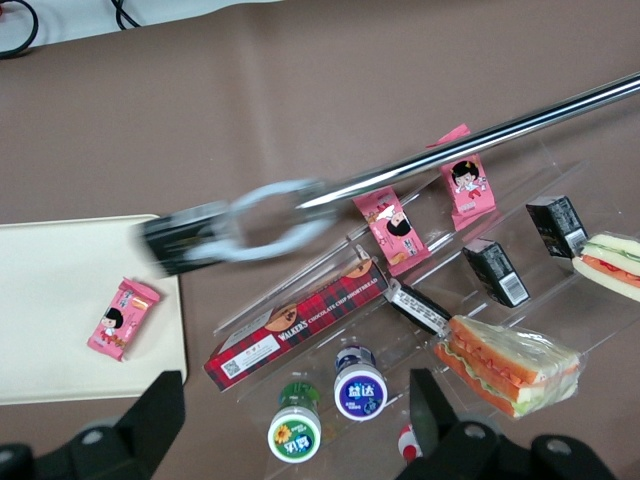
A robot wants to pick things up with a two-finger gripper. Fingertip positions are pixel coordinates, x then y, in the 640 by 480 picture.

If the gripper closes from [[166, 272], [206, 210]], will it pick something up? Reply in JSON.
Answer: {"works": false, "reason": "too_narrow"}

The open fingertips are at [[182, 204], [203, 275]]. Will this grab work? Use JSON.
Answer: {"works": true}

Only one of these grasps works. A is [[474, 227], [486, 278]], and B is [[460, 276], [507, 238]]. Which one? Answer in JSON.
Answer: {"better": "B", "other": "finger_hits_object"}

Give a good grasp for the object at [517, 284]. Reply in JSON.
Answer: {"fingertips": [[463, 268], [514, 259]]}

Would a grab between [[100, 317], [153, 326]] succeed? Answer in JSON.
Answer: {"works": true}

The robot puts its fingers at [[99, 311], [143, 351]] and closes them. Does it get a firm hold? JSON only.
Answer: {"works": true}

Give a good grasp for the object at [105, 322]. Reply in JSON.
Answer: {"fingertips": [[102, 307], [150, 338]]}

